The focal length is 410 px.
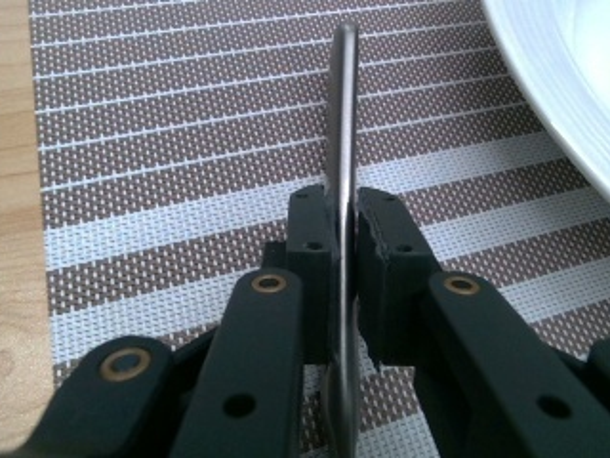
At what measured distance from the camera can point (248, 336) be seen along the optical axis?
61 millimetres

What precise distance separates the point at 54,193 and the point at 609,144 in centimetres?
14.2

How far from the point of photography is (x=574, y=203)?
0.128m

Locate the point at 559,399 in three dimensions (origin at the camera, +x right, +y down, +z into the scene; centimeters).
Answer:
(3.1, 2.1, 4.9)

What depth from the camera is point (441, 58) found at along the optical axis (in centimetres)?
14.6

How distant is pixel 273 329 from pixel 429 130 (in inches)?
3.76

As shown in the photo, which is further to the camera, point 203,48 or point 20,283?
point 203,48

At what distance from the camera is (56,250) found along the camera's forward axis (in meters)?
0.105

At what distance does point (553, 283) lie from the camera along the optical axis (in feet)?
0.381

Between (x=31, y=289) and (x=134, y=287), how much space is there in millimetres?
24

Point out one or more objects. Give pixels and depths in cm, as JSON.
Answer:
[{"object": "silver-grey utensil", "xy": [345, 115], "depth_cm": 10.7}, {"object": "slim silver utensil", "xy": [344, 144], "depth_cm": 10.5}, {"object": "striped placemat", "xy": [178, 144], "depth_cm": 12.1}]

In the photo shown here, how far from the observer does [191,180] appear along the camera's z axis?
0.117 metres

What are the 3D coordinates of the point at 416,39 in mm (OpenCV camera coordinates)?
(40, -69, 148)

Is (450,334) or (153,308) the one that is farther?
(153,308)

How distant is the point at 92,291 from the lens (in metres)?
0.102

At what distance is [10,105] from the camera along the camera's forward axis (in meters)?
0.120

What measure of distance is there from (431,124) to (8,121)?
0.127 meters

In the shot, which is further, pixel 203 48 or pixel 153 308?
pixel 203 48
